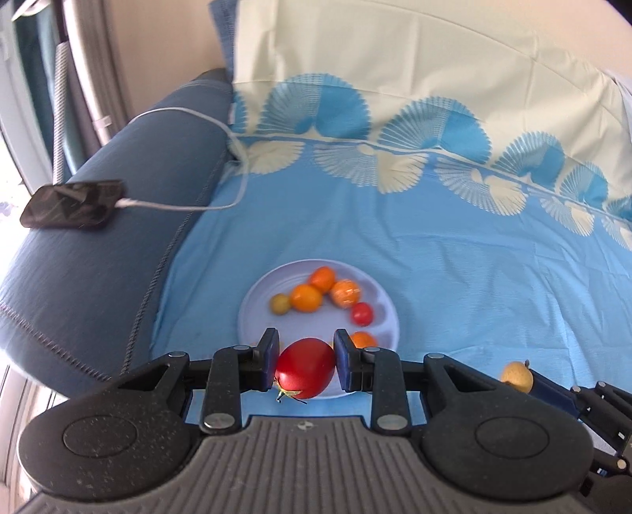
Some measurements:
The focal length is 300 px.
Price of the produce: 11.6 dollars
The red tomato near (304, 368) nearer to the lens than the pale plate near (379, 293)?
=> Yep
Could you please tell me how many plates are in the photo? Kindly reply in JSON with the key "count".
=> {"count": 1}
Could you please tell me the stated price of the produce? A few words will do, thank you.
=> 11.6 dollars
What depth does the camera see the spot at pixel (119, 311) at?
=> ~11.2 inches
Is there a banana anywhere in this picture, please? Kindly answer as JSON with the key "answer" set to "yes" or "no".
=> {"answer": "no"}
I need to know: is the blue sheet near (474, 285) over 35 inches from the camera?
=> Nope
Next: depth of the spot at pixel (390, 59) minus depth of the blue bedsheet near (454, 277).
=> ~2.9 inches
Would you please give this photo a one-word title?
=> Gripping
